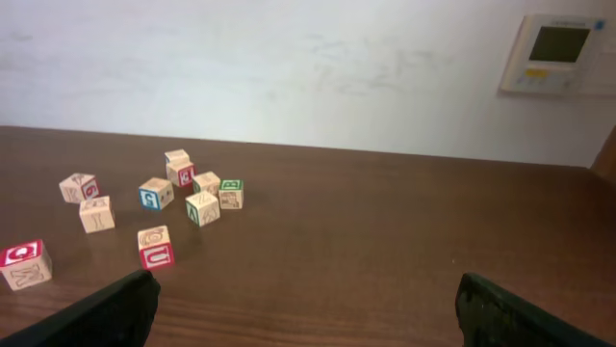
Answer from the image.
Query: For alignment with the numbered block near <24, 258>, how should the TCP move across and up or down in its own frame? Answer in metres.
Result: Left by 0.269 metres, then down by 0.126 metres.
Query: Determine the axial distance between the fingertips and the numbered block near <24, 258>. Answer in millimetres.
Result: ~160 millimetres.
